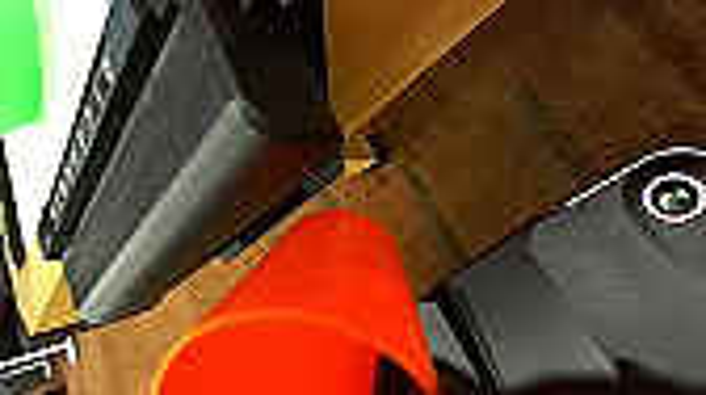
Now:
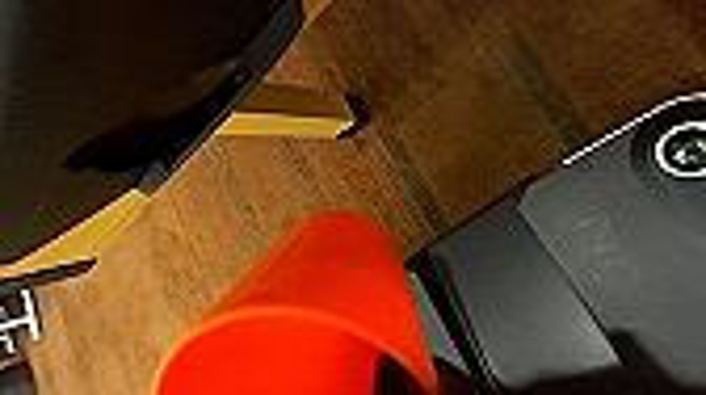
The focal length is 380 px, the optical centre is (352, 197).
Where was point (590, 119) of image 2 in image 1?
[595, 157]
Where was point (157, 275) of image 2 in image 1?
[191, 301]
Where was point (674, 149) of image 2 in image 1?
[658, 197]
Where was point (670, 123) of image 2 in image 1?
[653, 174]
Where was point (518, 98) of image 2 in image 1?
[528, 137]
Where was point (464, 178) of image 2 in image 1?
[480, 211]
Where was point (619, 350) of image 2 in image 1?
[625, 376]
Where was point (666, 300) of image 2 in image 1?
[662, 330]
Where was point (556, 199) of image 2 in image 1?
[560, 238]
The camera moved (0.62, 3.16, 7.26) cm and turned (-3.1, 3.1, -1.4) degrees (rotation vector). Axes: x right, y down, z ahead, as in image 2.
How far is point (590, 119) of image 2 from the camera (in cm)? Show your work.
Match in image 1: (595, 157)
Lens distortion: small
With the camera's turn undone = (595, 157) rotated by (3.1, -3.1, 1.4) degrees = (570, 143)
Parallax in y = 143 − 119 = 24 px
Pixels from centre = 143 − 197 = -54 px
Depth = (focal length × move down − pixels from centre × move ahead) ÷ parallax = (380 × 3.16 − (-54) × 7.26) ÷ 24 = (1200.8 − (-392.04)) ÷ 24 = 1592.84 ÷ 24 = 66.4 cm
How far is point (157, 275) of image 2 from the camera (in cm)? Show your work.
Match in image 1: (191, 301)
Lens distortion: small
With the camera's turn undone = (191, 301) rotated by (3.1, -3.1, 1.4) degrees = (166, 277)
Parallax in x = 166 − 157 = 9 px, too small to triangulate
Estimated depth ≈ 181.9 cm
